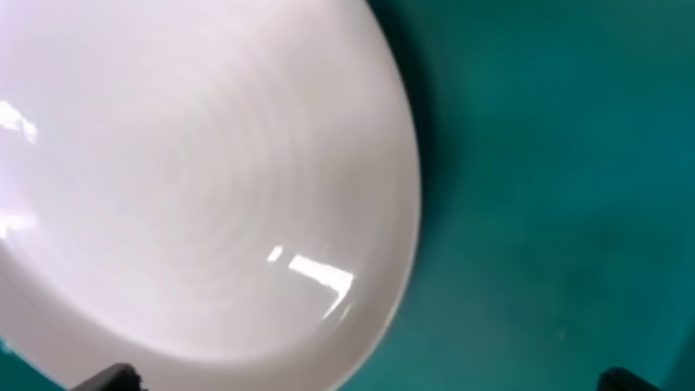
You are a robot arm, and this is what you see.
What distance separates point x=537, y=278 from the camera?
6.5 inches.
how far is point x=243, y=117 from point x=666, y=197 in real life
4.9 inches.
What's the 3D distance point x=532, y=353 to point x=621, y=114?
3.0 inches.
